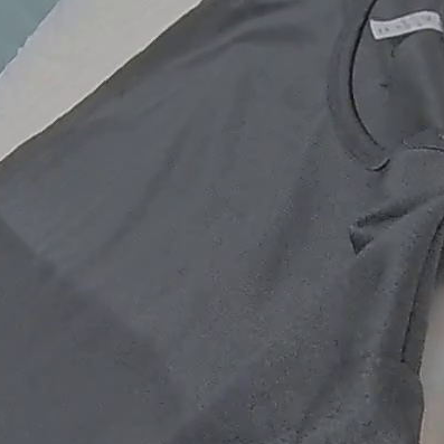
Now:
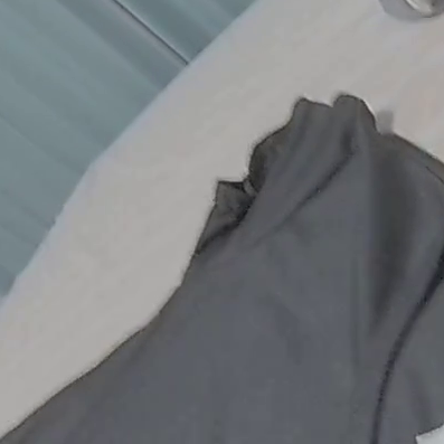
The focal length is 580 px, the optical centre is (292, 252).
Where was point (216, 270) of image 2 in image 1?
[200, 30]
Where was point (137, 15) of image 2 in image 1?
out of view
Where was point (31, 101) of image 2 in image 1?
out of view
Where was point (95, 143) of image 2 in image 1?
out of view
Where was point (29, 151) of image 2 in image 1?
out of view
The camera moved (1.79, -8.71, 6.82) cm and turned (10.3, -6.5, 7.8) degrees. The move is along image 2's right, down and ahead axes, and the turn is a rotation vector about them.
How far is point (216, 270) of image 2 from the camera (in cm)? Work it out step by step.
Match in image 1: (200, 30)
Lens distortion: too large to triangulate
Depth ≈ 38.3 cm
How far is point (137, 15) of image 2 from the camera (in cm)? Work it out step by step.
Match in image 1: out of view, so can't triangulate
Depth ≈ 165.8 cm
